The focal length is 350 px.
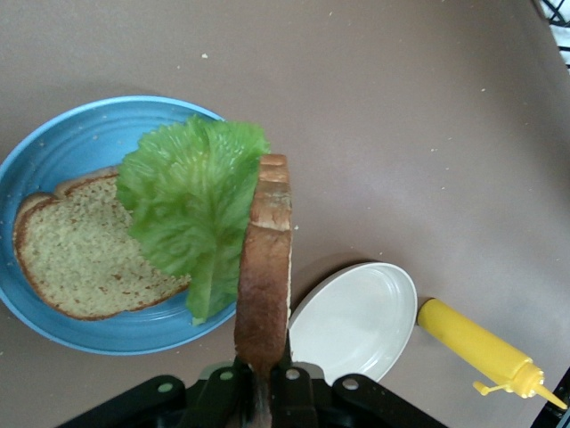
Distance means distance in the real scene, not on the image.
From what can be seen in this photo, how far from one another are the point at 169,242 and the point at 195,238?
16mm

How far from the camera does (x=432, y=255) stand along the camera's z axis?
0.479 meters

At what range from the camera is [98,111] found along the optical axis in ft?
0.703

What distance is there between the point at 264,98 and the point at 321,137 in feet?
0.229

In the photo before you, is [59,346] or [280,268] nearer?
[280,268]

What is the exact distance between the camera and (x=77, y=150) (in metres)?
0.230

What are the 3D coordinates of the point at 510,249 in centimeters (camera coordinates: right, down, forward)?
(38.0, 5.3, 58.3)

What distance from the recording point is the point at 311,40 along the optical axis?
0.948 feet

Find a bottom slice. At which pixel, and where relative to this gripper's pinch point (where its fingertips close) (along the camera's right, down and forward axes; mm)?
[85,254], offset (-131, -37, 75)

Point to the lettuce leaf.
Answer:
[191, 210]

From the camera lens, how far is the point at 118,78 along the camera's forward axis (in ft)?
0.761

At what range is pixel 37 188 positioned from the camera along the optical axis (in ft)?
0.738

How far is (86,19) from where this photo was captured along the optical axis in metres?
0.214

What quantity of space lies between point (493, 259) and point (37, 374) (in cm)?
61.5

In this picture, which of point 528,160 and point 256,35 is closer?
point 256,35

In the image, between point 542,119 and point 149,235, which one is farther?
point 542,119

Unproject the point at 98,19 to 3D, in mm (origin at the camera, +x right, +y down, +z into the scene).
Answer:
(-120, -126, 217)

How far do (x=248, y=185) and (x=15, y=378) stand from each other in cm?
24.6

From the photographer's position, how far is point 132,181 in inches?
8.19
